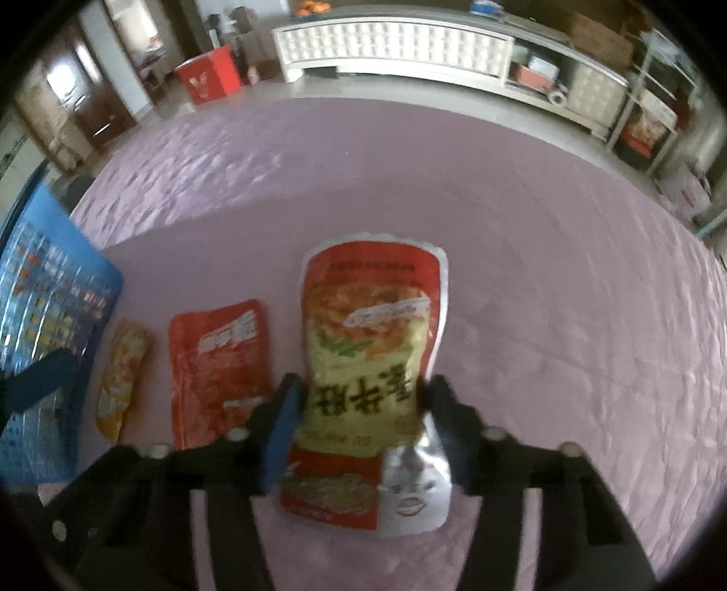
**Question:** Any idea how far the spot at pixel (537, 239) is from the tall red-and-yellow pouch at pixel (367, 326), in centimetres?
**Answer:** 12.6

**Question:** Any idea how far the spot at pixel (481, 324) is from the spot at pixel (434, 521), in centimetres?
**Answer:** 10.1

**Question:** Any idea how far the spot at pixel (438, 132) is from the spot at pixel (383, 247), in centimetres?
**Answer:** 14.1

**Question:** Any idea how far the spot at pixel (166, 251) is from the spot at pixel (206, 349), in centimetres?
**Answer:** 10.5

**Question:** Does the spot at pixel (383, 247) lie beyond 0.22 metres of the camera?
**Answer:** No

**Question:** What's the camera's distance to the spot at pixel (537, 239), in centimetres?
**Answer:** 15.1

